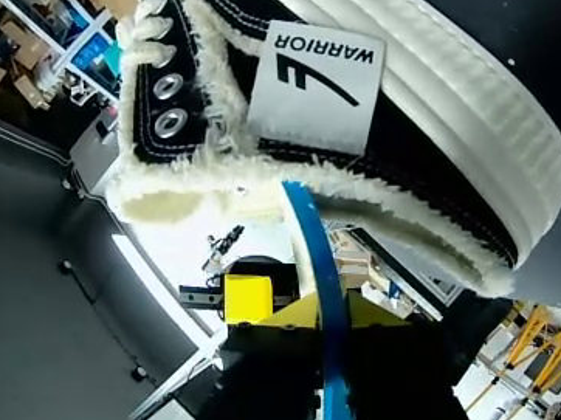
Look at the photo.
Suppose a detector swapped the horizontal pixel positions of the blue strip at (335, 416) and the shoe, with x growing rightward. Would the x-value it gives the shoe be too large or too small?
Too small.
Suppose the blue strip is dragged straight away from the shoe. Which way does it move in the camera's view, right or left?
Left.
